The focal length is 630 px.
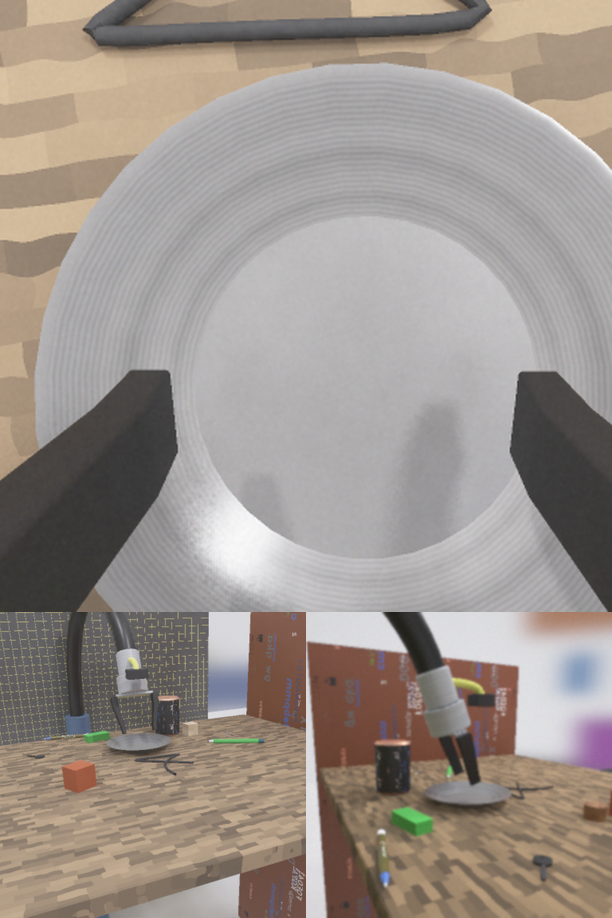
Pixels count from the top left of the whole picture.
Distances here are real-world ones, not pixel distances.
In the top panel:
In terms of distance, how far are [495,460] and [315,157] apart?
9.7cm

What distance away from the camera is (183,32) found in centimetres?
17.8

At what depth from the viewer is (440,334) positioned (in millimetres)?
173

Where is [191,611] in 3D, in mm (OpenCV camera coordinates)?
(-30, 80, 169)

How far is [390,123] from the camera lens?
16.3 cm

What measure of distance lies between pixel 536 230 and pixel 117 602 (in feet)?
0.48

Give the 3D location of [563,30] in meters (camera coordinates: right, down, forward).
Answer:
(0.074, -0.079, 0.173)

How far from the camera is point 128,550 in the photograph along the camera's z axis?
17.0 centimetres

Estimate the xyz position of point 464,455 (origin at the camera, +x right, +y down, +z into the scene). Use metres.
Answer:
(0.044, 0.042, 0.173)

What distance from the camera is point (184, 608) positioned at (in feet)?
0.55

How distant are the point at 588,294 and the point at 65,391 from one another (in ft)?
0.46

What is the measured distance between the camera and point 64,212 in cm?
18.8

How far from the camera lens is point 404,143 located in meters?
0.17

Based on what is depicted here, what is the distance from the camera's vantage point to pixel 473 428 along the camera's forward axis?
173 mm

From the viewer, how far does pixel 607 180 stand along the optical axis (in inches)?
6.03
